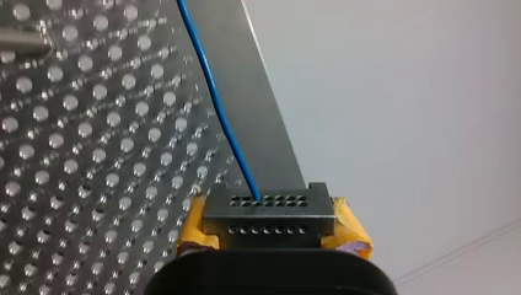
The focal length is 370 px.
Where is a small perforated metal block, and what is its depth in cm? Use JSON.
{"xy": [284, 220], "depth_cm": 11.3}
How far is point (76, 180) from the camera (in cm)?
25.9
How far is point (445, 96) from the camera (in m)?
0.328
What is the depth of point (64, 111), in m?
0.245
